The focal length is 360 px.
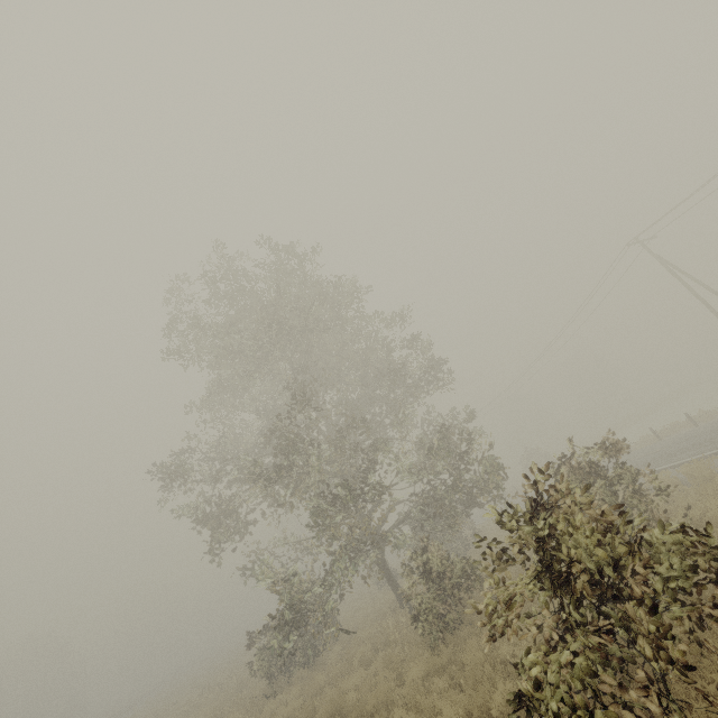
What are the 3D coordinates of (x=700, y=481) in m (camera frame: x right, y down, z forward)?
(11.00, 3.95, 11.55)

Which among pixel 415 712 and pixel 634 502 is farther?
pixel 634 502

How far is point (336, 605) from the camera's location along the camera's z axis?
11.8m

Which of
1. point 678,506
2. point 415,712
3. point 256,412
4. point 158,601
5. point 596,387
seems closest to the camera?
point 415,712

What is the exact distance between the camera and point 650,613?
11.3ft

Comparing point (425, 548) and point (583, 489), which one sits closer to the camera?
point (583, 489)

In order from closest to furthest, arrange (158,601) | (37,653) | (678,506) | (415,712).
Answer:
(415,712)
(678,506)
(37,653)
(158,601)

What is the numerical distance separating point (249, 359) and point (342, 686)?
12368mm

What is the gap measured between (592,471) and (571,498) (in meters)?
5.59

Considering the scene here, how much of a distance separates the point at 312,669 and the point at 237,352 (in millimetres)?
13818

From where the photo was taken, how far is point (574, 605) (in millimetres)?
3855

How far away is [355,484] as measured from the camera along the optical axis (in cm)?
1397

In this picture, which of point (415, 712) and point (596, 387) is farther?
point (596, 387)

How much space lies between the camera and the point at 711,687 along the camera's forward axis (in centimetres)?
423

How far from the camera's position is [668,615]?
3.43 meters

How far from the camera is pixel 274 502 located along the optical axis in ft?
56.4

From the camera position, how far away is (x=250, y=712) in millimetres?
13477
